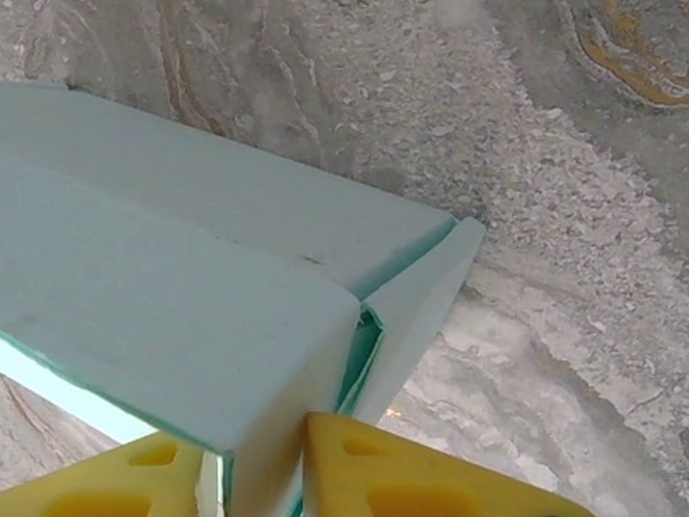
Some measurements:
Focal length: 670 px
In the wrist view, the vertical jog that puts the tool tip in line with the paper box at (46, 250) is 0.025 m up.
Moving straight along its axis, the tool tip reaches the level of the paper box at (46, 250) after 0.013 m.
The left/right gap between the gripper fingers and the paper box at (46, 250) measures 0.030 m left.
